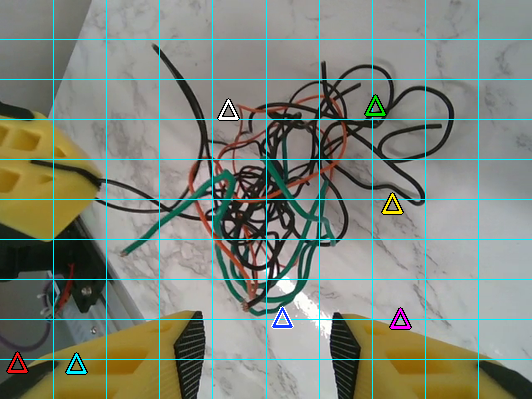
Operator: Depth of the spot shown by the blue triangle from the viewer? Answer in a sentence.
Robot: The distance from the camera to the spot shown by the blue triangle is 26 cm.
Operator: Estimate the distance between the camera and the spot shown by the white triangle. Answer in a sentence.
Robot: Measured from the camera, the spot shown by the white triangle is 32 cm away.
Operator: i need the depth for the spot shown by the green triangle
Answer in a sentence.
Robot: From the viewpoint of this photo, the spot shown by the green triangle is 23 cm away.
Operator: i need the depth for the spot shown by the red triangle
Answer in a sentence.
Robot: The estimated depth of the spot shown by the red triangle from the camera is 52 cm.
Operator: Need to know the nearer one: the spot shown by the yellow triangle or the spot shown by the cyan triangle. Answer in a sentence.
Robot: Between the spot shown by the cyan triangle and the spot shown by the yellow triangle, the nearer to the camera turns out to be the spot shown by the cyan triangle.
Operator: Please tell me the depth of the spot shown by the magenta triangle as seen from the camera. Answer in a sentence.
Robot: Along the camera's viewing axis, the spot shown by the magenta triangle is 21 cm out.
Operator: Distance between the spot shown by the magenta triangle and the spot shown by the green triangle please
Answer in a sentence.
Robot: A straight line from the spot shown by the magenta triangle to the spot shown by the green triangle would be 15 cm long.
